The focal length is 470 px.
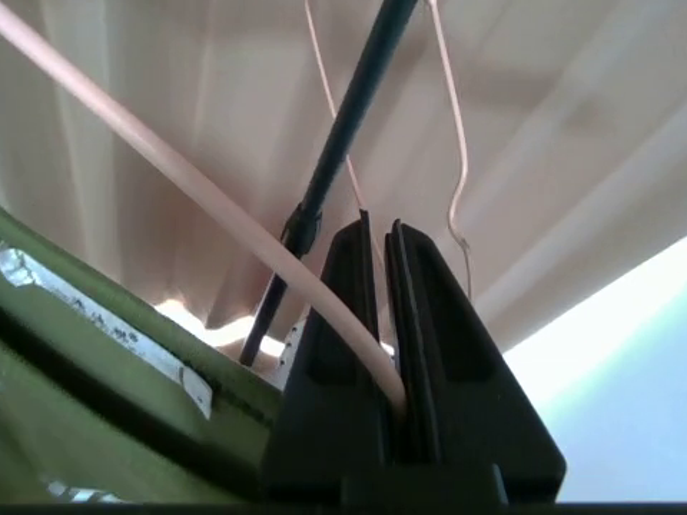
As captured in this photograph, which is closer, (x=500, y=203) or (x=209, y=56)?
(x=209, y=56)

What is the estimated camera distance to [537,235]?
3.145ft

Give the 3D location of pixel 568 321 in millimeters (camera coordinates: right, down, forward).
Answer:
(511, 144, 1038)

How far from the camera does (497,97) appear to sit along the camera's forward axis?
0.653 meters

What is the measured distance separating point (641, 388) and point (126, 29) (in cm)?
104.9

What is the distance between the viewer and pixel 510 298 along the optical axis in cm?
110.4

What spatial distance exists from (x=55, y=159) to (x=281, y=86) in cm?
38.3

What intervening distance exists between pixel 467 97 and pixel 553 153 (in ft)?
0.698

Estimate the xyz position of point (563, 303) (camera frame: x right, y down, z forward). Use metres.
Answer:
(0.501, 0.106, 1.044)

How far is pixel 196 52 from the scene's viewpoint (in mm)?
572

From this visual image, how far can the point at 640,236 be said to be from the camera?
2.796 ft

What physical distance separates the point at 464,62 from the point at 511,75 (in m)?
0.075

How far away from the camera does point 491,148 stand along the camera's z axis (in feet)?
2.422

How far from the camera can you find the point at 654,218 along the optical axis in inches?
32.21

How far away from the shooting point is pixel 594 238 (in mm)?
899

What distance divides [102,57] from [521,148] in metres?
0.614

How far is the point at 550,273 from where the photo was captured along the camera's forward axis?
1017 millimetres

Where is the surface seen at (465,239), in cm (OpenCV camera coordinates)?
(25.1, -3.6, 94.1)

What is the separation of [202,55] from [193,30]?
33mm

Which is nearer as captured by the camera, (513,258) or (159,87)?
(159,87)

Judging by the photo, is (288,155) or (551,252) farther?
(551,252)
